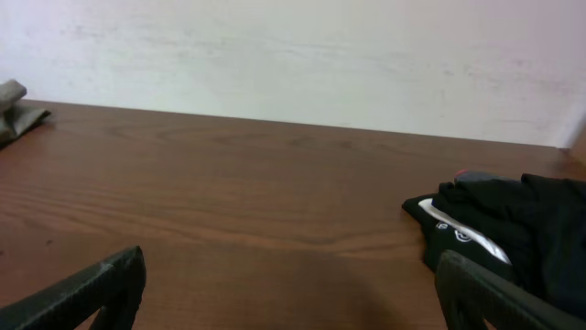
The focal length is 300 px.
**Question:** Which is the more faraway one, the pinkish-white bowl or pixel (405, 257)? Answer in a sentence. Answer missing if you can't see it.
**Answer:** missing

**Question:** I need the actual distance from pixel (524, 197) to pixel (66, 47), not the on-screen one. In cm, please. Tell me briefly.
**Answer:** approx 76.6 cm

**Question:** Find a bunched black garment. Give the pixel, then the depth in cm. Answer missing if you can't see it.
**Answer:** (512, 228), 28.4 cm

